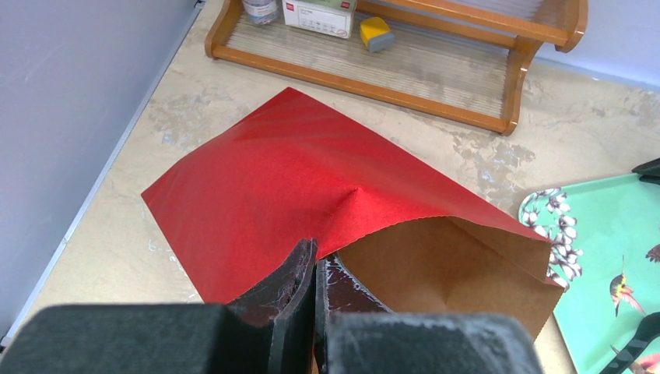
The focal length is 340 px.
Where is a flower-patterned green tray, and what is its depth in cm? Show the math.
Location: (597, 216)
Edge pixels: (585, 182), (616, 350)
Apparent size = sqrt((616 - 585)^2 + (350 - 182)^2) = 171 px
Actual size ≈ 22.7 cm
Depth = focal length * actual size / apparent size = 340 * 22.7 / 171 = 45.1 cm
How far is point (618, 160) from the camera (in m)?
0.512
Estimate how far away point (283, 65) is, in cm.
52.8
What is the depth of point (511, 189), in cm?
49.0
